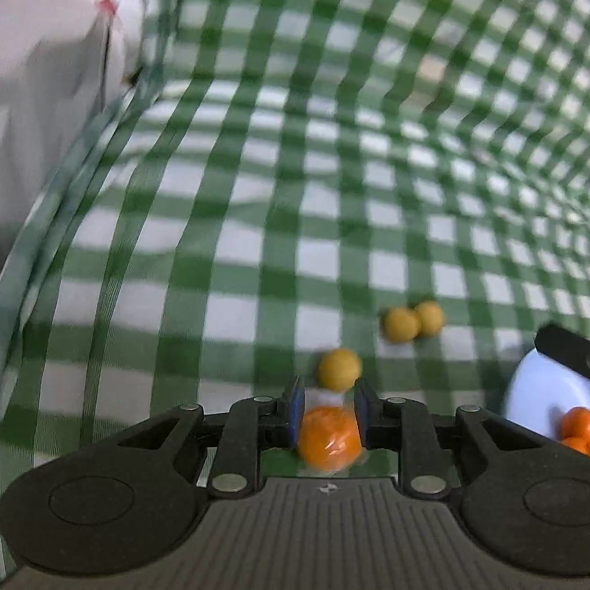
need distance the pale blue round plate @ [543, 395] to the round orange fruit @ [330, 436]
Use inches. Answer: 8.8 inches or so.
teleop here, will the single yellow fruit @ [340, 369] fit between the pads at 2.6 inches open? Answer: Yes.
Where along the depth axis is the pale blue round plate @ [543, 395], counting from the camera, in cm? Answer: 26.4 centimetres.
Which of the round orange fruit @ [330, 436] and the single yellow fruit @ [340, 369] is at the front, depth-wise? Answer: The round orange fruit is in front.
